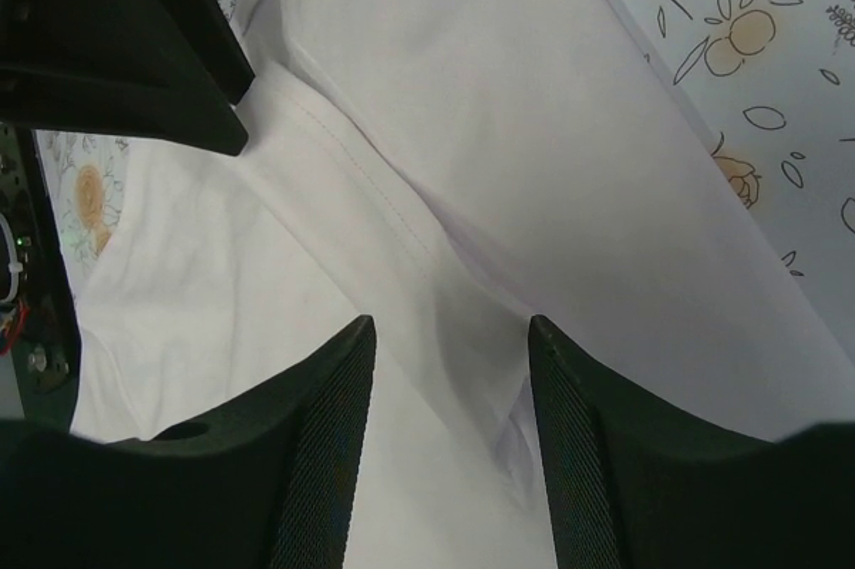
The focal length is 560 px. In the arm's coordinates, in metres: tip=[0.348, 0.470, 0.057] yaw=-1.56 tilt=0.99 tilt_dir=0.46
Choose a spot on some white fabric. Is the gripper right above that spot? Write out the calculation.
White fabric: pixel (450, 27)
Where the gripper would land: (496, 317)
Gap right in the image: about -0.017 m
Gap up in the image: about 0.091 m
Image right, in the arm's axes = (cos(yaw), sin(yaw)) = (cos(-1.56), sin(-1.56)) = (0.011, -1.000)
Image up, in the arm's axes = (-sin(yaw), cos(yaw)) = (1.000, 0.011)
Move = gap right * image right + gap up * image up = -0.017 * (0.011, -1.000) + 0.091 * (1.000, 0.011) = (0.091, 0.018) m
Target = tip + move = (0.348, 0.470) + (0.091, 0.018) = (0.439, 0.488) m
Length of the move = sqrt(0.091^2 + 0.018^2) = 0.093 m
Lined up (within 0.02 m)? 0.093 >= 0.02, so no
